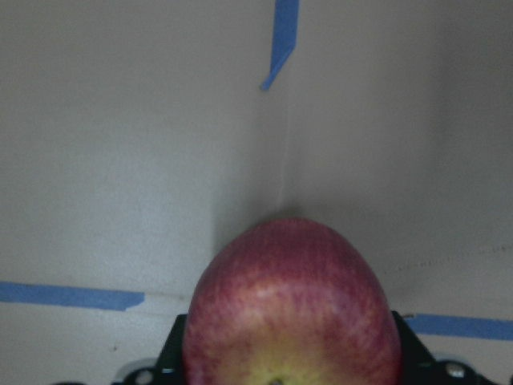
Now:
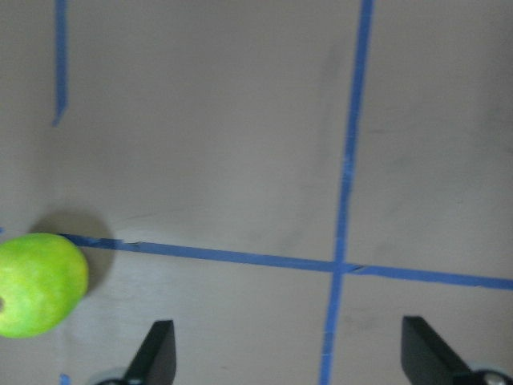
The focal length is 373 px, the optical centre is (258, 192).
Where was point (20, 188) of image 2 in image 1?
[183, 216]
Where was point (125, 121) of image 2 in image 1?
[410, 77]
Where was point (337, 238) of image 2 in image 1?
out of view
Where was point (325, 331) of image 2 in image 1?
out of view
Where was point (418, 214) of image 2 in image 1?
out of view
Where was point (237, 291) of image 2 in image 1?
out of view
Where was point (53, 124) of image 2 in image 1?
[259, 87]
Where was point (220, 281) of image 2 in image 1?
out of view
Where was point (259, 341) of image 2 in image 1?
out of view
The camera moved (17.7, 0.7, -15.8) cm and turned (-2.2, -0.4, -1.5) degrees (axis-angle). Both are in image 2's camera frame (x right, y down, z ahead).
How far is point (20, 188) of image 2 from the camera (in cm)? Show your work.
Match in image 1: (183, 216)
Lens distortion: small
With the camera's turn undone = (183, 216) rotated by (2.2, 0.4, 1.5) degrees = (185, 200)
Shift in x = 185 − 20 = 165 px
Pixels from centre = 185 − 258 = -73 px
Depth = (focal length × move right − pixels from centre × move ahead) / shift = (373 × 17.7 − (-73) × (-15.8)) / 165 = (6602.1 − 1153.4) / 165 = 5448.7 / 165 = 33.0 cm
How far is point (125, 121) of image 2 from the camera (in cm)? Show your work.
Match in image 1: (410, 77)
Lens distortion: small
With the camera's turn undone = (410, 77) rotated by (2.2, 0.4, 1.5) degrees = (418, 65)
Shift in x = 418 − 125 = 293 px
Pixels from centre = 418 − 258 = 160 px
Depth = (focal length × move right − pixels from centre × move ahead) / shift = (373 × 17.7 − 160 × (-15.8)) / 293 = (6602.1 − (-2528)) / 293 = 9130.1 / 293 = 31.2 cm
